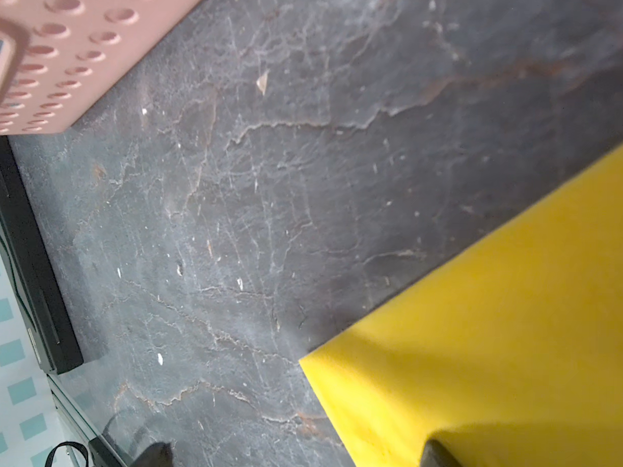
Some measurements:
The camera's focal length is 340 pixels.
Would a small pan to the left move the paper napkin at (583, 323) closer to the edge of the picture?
Yes
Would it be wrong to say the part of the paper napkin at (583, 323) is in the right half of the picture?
No
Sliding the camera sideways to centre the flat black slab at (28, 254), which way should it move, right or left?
Left
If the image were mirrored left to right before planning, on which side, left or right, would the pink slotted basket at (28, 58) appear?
Right
